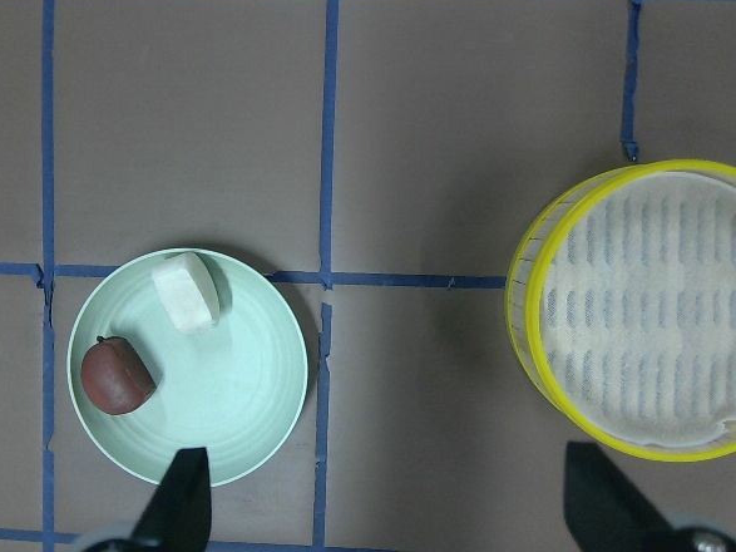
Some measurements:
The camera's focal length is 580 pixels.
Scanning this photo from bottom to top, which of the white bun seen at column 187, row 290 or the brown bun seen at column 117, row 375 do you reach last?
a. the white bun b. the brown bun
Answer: a
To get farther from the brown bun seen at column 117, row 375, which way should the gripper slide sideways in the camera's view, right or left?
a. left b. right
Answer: b
